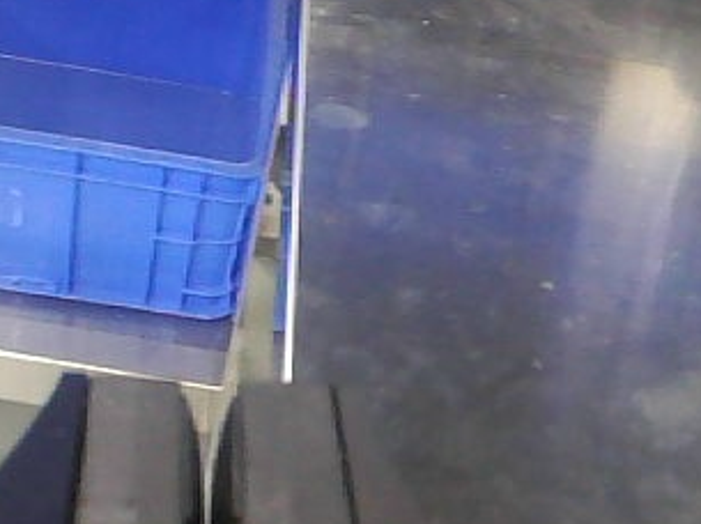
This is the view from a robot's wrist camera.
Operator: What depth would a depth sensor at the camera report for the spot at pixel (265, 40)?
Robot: 109 cm.
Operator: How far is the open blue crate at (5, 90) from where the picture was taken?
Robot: 106 cm.
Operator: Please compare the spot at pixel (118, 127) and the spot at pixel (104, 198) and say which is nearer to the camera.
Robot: The spot at pixel (104, 198).
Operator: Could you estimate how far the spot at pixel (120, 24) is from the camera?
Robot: 108 cm.
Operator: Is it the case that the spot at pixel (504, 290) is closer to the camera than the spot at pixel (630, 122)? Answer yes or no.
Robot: Yes.
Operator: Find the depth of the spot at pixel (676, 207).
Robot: 48 cm.
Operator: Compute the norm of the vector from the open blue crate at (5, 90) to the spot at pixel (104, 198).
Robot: 31 cm.
